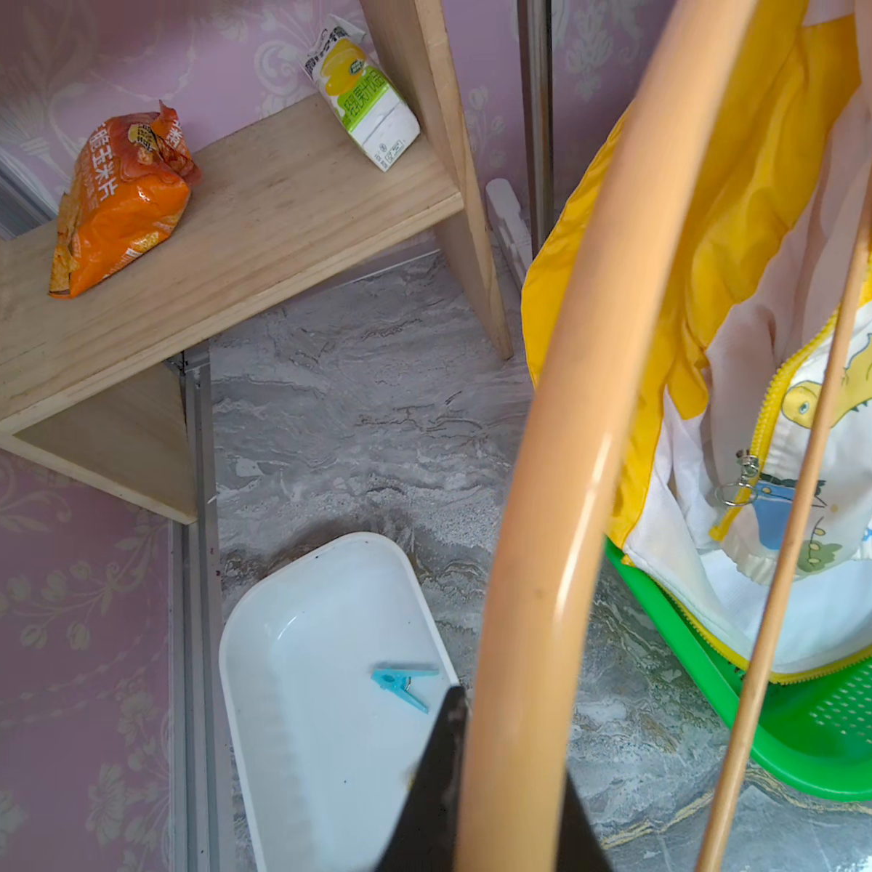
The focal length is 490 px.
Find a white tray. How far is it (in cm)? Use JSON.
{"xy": [329, 737], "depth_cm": 40.9}
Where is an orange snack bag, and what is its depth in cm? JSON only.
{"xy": [126, 198], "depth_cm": 35.1}
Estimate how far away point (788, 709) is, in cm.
37.2
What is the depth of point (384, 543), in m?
0.41
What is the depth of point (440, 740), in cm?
7.7
